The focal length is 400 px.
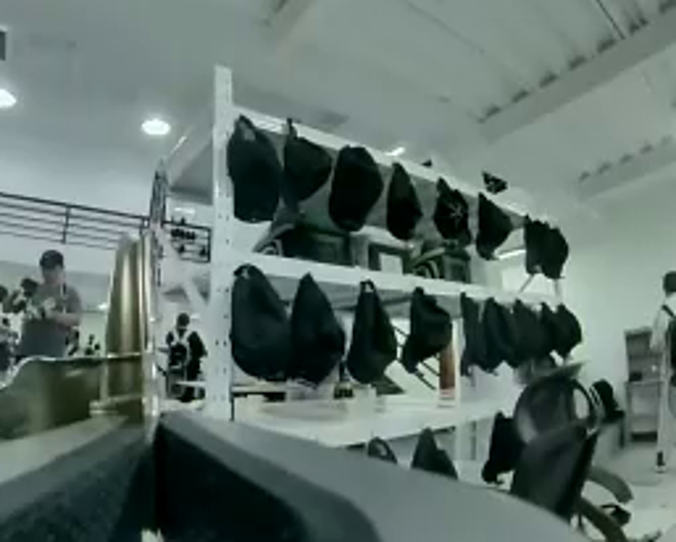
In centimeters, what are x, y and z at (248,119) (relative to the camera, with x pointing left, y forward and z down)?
(22.2, 102.6, -41.1)

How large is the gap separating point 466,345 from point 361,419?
0.482m

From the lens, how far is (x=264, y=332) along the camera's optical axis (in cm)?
86.1

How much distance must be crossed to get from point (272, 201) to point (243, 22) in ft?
4.821

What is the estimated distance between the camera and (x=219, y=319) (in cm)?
88.0

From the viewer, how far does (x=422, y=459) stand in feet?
3.913

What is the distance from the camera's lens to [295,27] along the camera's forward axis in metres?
1.775

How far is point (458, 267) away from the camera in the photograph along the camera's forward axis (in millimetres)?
1803

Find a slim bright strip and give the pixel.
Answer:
(127,301)

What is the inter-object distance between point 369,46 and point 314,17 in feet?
2.015

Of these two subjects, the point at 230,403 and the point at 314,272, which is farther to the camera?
the point at 314,272

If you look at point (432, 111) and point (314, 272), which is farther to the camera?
point (432, 111)

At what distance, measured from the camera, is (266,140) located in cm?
98.8

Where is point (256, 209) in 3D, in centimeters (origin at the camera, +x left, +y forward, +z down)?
(20.0, 100.3, -15.6)

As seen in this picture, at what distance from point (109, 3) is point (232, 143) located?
129.2 centimetres

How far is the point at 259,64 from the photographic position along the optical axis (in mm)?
2010

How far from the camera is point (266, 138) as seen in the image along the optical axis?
1.003 metres

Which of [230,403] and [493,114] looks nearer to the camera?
[230,403]
